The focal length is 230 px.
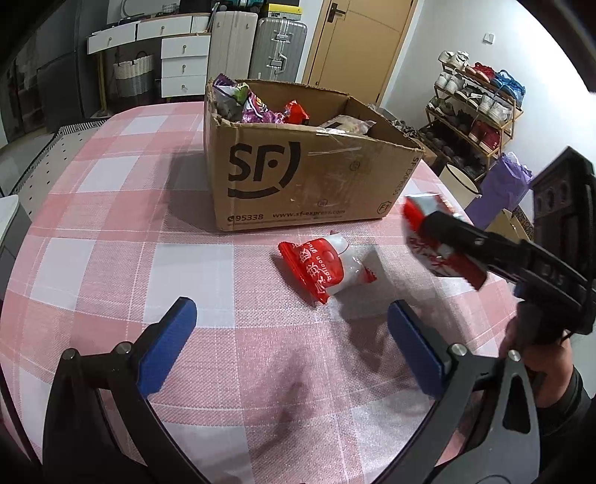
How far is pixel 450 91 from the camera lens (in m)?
1.463

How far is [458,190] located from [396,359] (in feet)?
4.869

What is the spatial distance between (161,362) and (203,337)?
0.106 meters

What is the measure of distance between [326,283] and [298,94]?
0.291 meters

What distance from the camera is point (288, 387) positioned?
148 mm

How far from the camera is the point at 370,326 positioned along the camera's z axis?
201 mm

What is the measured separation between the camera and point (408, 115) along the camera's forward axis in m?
2.523

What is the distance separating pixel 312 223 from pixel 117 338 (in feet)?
0.833

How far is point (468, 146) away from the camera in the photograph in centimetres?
160.8

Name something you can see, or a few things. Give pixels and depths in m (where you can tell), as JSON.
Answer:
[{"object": "loaded shoe rack", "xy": [480, 101]}, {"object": "pink checked tablecloth", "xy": [112, 231], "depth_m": 0.212}, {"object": "tan wooden door", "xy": [357, 41]}]

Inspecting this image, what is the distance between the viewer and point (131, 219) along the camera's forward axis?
231mm

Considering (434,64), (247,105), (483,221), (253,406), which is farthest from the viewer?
(434,64)

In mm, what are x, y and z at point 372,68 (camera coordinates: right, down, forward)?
(1123, -2357, 2418)

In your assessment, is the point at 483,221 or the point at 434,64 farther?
the point at 434,64

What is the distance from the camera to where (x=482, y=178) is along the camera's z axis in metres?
1.445

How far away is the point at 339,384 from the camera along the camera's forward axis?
0.155 m

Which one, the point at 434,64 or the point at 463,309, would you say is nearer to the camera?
the point at 463,309

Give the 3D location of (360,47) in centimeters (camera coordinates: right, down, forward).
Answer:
(88.3, -247.7, 212.3)
